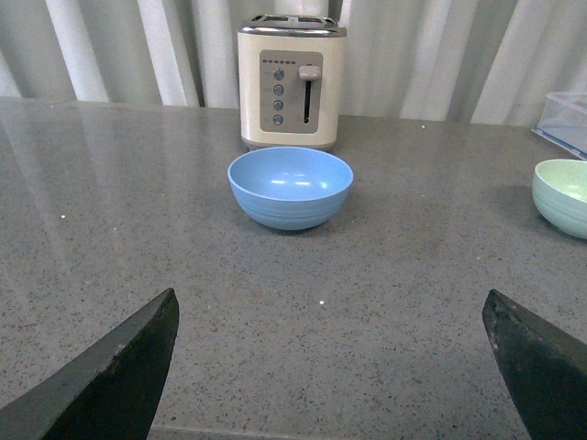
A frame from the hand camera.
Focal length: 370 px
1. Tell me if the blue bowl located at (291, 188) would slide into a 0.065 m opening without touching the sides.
nope
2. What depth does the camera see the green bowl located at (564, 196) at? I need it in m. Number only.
0.380
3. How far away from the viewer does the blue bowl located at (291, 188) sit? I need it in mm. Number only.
457
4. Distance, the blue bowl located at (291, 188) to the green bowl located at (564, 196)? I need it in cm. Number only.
29.8
